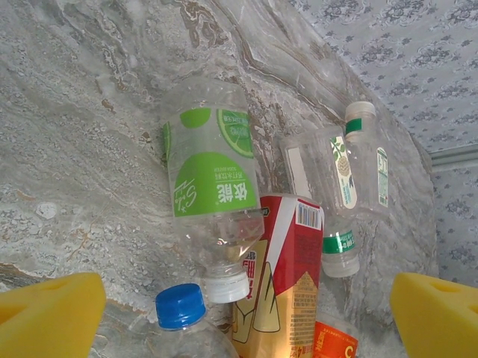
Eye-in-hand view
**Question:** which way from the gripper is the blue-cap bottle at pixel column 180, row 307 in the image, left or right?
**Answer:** left

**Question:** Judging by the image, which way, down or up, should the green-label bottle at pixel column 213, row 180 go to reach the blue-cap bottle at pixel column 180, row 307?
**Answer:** down

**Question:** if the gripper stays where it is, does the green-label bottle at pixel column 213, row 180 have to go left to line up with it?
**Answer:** no

